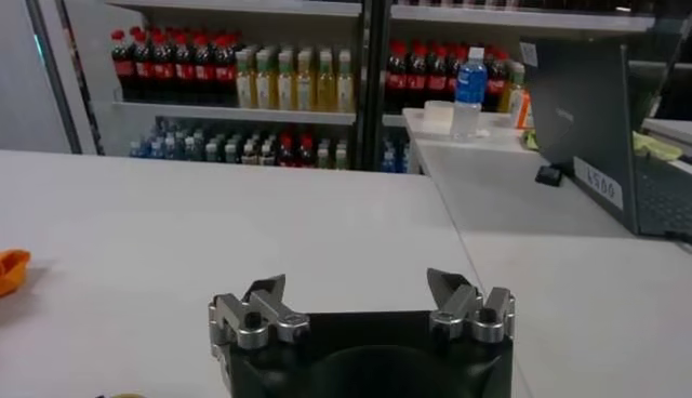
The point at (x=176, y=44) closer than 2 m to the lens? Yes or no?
Yes.
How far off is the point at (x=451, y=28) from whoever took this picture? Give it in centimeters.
137.0 cm.
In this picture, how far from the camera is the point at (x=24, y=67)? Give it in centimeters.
178.8 cm.
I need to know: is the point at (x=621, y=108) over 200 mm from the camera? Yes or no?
Yes.
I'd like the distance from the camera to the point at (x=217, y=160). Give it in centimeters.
138.0 cm.
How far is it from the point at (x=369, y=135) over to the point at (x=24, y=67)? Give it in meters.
1.850 m.
